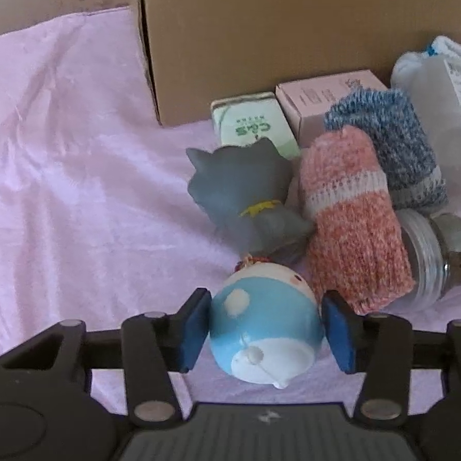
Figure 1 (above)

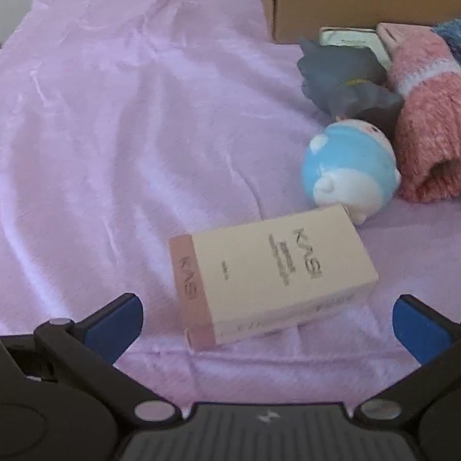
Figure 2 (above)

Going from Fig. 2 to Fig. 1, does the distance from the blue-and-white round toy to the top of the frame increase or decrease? increase
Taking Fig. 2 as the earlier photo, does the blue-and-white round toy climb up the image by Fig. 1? no
